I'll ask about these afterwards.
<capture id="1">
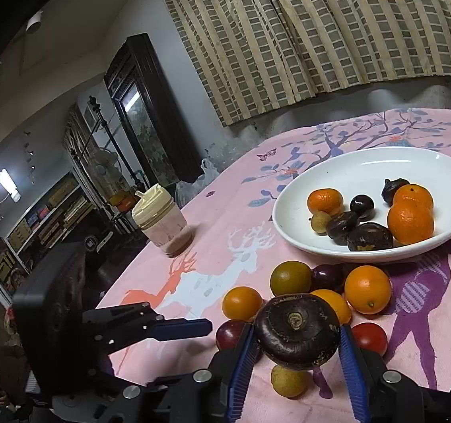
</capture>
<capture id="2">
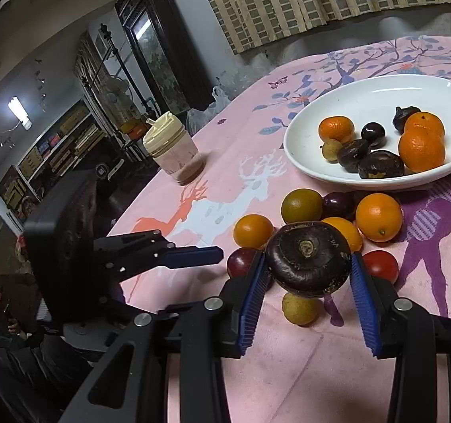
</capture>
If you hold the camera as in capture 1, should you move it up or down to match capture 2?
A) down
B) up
A
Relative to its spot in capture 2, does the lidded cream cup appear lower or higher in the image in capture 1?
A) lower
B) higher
A
